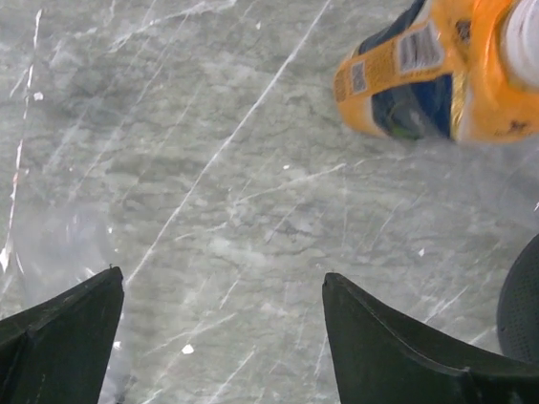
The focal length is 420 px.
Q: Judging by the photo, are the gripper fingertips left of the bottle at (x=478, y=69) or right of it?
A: left
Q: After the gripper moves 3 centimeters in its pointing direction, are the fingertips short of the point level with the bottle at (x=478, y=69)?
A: Yes
